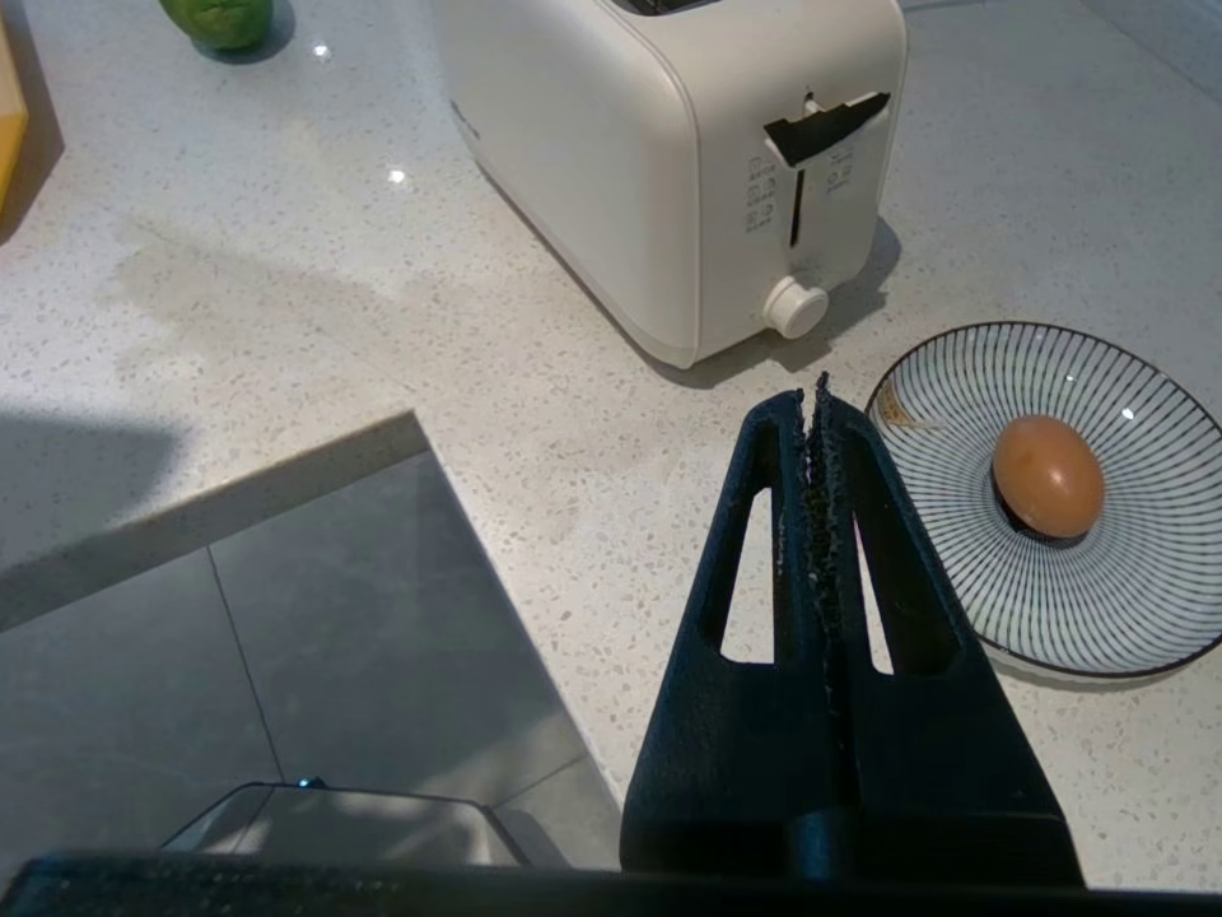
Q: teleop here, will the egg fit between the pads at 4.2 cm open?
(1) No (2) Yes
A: 1
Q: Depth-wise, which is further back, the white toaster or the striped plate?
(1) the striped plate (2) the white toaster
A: 1
